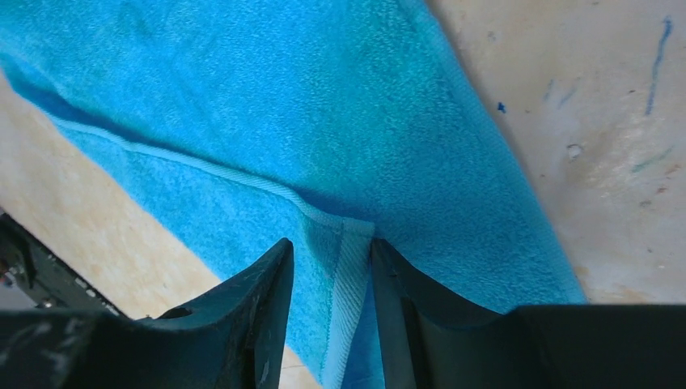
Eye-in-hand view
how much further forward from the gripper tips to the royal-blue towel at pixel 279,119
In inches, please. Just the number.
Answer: 1.8
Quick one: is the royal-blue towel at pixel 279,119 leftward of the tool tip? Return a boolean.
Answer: True
